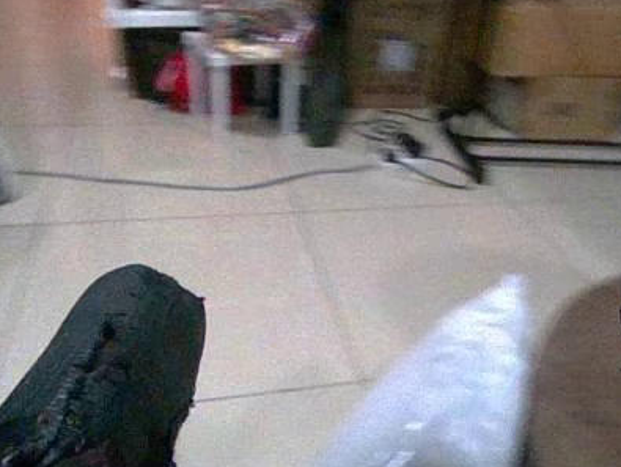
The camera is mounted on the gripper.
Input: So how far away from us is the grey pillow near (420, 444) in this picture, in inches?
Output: ~19.6 inches
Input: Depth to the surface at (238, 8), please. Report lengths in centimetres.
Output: ~160.6 centimetres
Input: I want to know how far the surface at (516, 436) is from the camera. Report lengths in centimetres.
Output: ~48.9 centimetres
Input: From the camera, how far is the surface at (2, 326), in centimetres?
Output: ~111.1 centimetres
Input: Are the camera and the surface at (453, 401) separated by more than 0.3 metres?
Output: Yes
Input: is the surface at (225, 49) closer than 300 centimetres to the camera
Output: Yes
